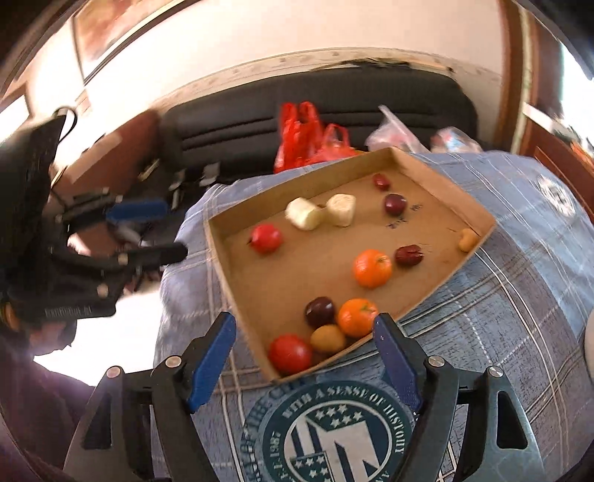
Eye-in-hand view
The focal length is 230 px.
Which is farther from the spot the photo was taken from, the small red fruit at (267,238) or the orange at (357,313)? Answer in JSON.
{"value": "small red fruit"}
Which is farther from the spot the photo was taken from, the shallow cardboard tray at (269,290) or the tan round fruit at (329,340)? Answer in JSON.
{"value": "shallow cardboard tray"}
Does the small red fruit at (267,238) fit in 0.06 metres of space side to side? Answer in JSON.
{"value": true}
